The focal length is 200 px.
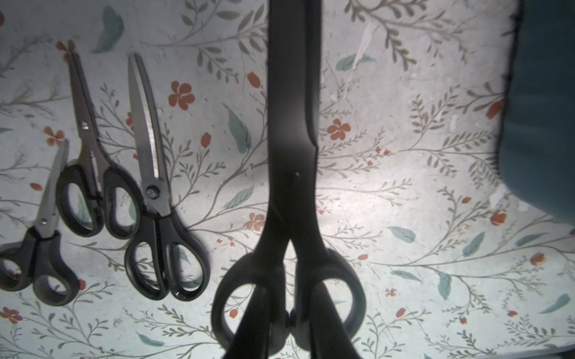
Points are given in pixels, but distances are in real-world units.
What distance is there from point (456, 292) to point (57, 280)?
1.137 feet

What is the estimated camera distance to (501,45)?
0.393 feet

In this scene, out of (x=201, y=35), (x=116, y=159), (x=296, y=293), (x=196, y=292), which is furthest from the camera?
(x=196, y=292)

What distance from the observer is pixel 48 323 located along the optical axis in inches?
7.33

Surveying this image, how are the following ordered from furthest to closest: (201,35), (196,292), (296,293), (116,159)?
(196,292)
(116,159)
(201,35)
(296,293)

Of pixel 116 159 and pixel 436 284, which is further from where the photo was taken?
pixel 436 284

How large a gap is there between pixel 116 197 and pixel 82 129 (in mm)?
48

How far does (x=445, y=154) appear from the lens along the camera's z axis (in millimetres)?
140

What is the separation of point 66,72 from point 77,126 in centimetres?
3.0

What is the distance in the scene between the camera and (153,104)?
130mm

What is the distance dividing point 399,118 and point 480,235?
11.5cm

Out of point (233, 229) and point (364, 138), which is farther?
point (233, 229)

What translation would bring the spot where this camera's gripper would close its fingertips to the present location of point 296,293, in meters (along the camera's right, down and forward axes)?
(0.004, -0.006, -0.012)

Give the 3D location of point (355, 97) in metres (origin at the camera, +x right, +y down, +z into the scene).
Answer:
(0.044, -0.049, 0.129)

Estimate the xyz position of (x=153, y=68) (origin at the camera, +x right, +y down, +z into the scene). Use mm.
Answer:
(-82, -64, 124)

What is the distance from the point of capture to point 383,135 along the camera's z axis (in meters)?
0.136

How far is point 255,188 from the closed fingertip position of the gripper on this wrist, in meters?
0.072

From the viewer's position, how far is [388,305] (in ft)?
0.594

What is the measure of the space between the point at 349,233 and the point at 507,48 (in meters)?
0.145

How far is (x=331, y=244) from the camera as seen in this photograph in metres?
0.161

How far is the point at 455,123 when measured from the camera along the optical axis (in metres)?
0.134

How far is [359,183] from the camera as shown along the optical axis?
146 millimetres

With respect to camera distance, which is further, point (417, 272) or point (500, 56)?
point (417, 272)

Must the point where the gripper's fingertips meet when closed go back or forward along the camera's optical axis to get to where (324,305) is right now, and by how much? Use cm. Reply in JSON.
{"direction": "back", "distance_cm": 2.1}

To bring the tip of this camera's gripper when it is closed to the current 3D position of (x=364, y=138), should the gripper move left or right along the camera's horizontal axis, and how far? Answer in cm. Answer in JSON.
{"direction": "right", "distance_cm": 5.2}

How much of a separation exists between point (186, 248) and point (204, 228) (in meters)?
0.025

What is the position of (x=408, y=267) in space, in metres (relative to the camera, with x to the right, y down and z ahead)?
(0.101, 0.069, 0.168)
